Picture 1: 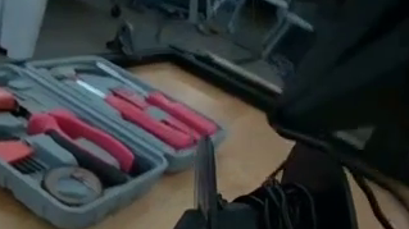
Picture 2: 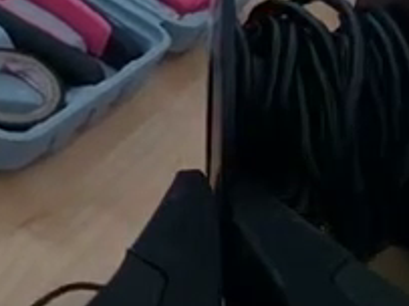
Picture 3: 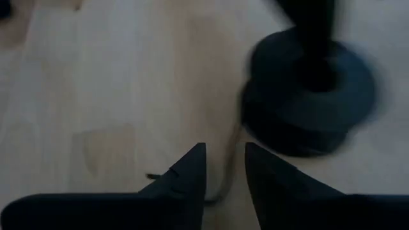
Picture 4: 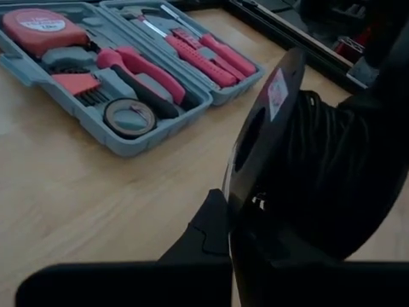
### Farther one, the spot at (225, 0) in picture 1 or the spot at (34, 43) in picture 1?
the spot at (225, 0) in picture 1

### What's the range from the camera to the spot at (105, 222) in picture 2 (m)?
0.243 m

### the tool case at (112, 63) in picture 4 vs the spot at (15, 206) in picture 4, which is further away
the tool case at (112, 63) in picture 4

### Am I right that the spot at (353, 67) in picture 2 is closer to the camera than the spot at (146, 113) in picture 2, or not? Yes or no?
yes

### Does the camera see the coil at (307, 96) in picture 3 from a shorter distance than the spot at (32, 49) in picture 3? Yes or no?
yes

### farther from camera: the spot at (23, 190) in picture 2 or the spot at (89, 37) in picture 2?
the spot at (89, 37) in picture 2

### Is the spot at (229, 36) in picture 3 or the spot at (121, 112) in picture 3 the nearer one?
the spot at (121, 112) in picture 3

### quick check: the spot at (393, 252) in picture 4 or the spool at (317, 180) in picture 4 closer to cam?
the spool at (317, 180) in picture 4

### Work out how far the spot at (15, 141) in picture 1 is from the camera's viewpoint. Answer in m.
0.313 m

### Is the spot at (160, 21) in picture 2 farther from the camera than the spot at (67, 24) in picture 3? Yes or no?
yes

